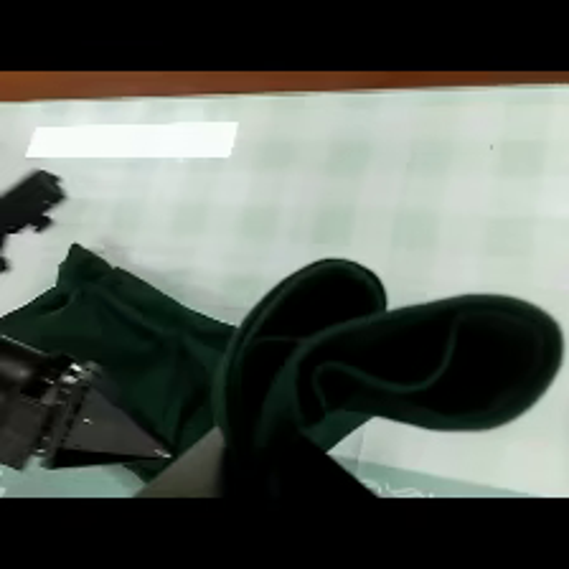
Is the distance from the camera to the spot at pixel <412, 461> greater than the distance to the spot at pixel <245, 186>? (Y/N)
N.

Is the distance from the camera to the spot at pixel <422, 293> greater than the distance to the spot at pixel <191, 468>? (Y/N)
Y.

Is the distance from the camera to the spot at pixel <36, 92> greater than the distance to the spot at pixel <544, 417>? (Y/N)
Y.

